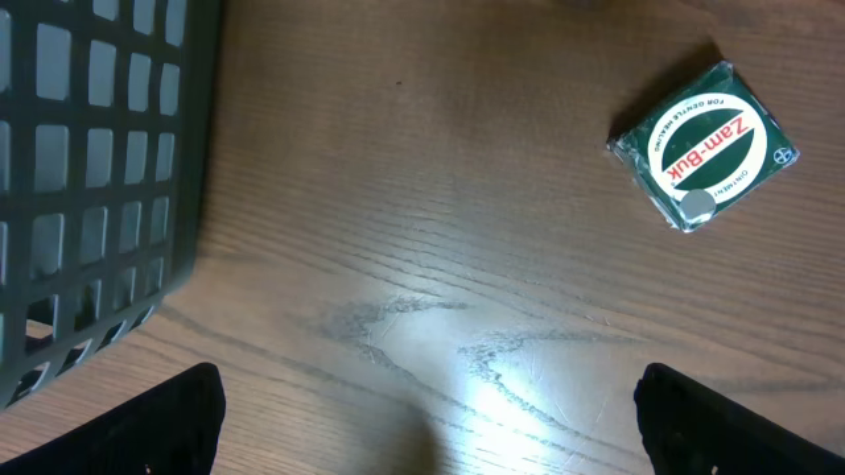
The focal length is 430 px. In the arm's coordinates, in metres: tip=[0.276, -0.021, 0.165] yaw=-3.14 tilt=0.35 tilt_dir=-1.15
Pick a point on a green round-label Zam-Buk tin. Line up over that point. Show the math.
Green round-label Zam-Buk tin: at (708, 145)
Where the gripper would land: (465, 253)
Error right in the picture ≈ 0.122 m
Error up in the picture ≈ 0.065 m
Picture right, in the arm's axes = (cos(yaw), sin(yaw)) = (cos(-3.14), sin(-3.14)) = (-1.000, -0.002)
Picture up, in the arm's axes = (-sin(yaw), cos(yaw)) = (0.002, -1.000)
Move = error right × picture right + error up × picture up = 0.122 × (-1.000, -0.002) + 0.065 × (0.002, -1.000) = (-0.122, -0.065) m
Target = tip + move = (0.276, -0.021) + (-0.122, -0.065) = (0.154, -0.086) m
Length of the move = √((-0.122)² + (-0.065)²) = 0.138 m
Lined up already (within 0.02 m)? 0.138 ≥ 0.02, so no
